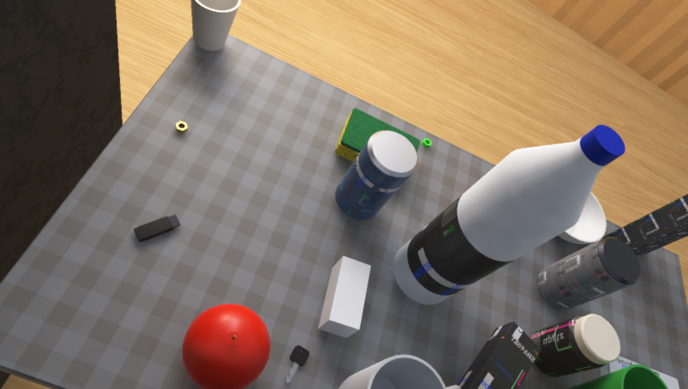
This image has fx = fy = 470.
- distant one of the block seen at (x=345, y=297), the bottle seen at (x=505, y=215): block
- extra depth of pixel (x=217, y=27) over the jar seen at (x=576, y=345) (cm): 8.6
- farther from lens, pixel (x=228, y=70) or pixel (x=414, y=151): pixel (x=228, y=70)
- the key seen at (x=297, y=361) camera distance (cm): 50.9
